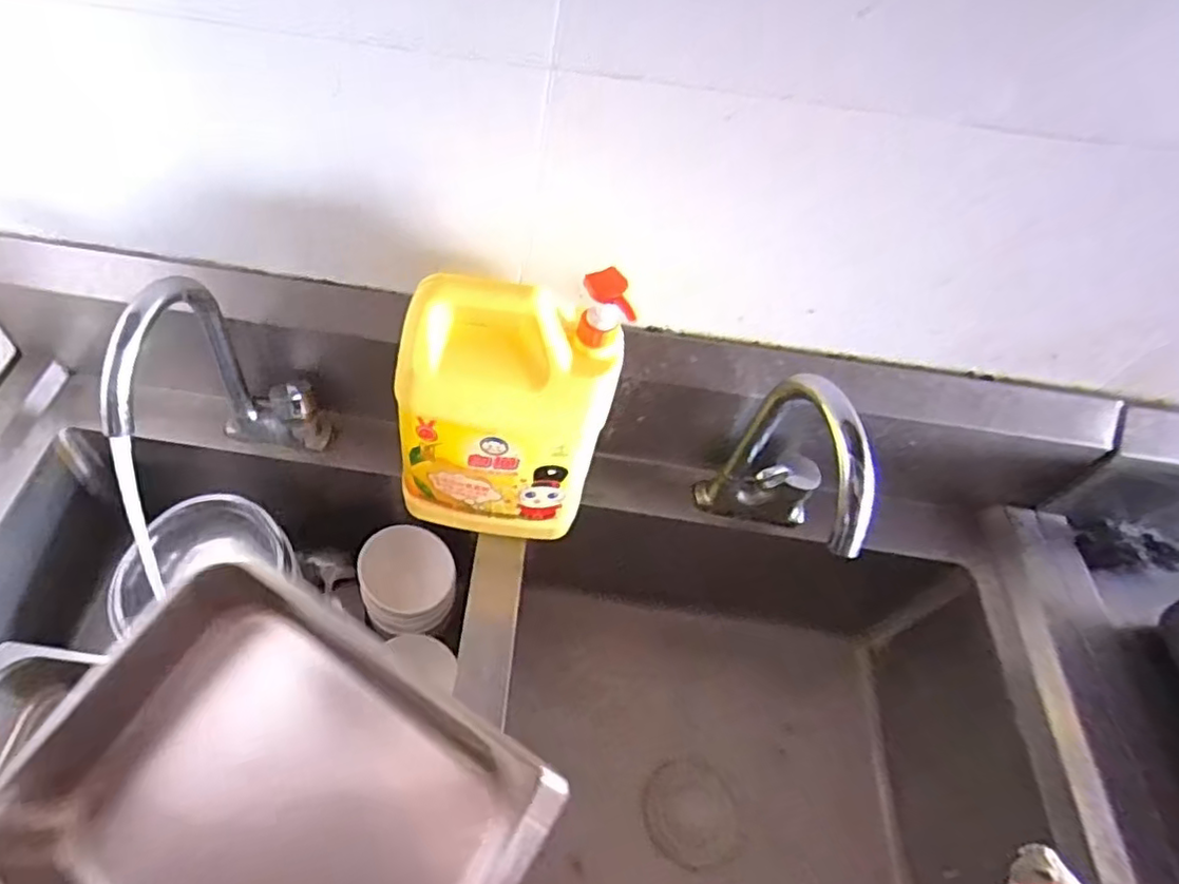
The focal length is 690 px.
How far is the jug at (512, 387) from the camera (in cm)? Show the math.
Edge pixels: (512, 283), (512, 538)
Real size ≈ 23.8 cm
Apparent size = 538 - 283 = 255 px
Distance = focal length × real size / apparent size = 690 × 23.8 / 255 = 64.4 cm
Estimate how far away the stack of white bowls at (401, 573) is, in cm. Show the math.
Edge pixels: (406, 524), (406, 634)
Real size ≈ 13.5 cm
Apparent size = 634 - 524 = 110 px
Distance = focal length × real size / apparent size = 690 × 13.5 / 110 = 84.7 cm
